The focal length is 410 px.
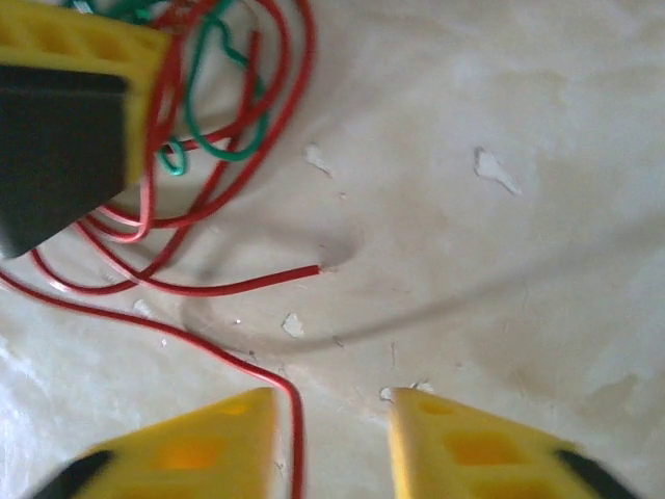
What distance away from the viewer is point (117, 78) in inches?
3.40

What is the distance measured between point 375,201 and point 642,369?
9.2cm

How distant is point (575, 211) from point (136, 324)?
0.15 m

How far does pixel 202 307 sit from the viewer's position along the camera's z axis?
13.9cm

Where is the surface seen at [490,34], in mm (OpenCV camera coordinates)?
(45, -62, 115)

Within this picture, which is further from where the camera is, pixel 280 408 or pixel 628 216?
pixel 280 408

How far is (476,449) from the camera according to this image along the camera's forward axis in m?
0.07

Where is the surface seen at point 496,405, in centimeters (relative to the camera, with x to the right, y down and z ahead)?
(5.0, 4.7, 12.5)

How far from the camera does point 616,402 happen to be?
119mm

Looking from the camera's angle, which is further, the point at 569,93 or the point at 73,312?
the point at 73,312

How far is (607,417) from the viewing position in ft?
0.39

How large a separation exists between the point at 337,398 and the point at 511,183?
0.09m

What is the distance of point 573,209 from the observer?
116mm

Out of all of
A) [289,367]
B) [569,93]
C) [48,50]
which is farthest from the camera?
[289,367]

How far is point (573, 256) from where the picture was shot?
11.7 cm

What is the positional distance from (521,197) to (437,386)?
6.3 cm

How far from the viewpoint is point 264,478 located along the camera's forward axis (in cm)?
7.3

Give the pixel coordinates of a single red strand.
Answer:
(298,437)
